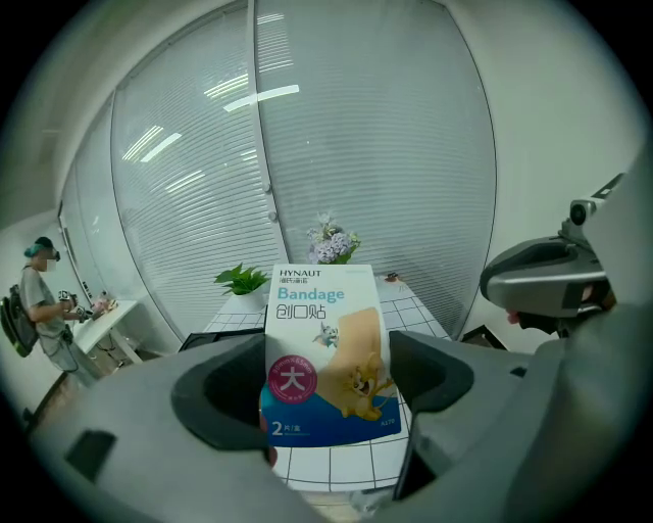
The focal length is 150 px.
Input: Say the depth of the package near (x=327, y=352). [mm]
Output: 90 millimetres.
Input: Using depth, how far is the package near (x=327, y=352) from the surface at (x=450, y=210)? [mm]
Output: 793 millimetres.
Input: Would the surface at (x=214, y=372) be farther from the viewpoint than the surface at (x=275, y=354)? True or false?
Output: False.
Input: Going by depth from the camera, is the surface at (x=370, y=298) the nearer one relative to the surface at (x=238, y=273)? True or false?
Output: True.
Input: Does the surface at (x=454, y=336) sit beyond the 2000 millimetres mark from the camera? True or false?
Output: False.
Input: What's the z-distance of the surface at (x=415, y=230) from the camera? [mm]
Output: 612 millimetres.
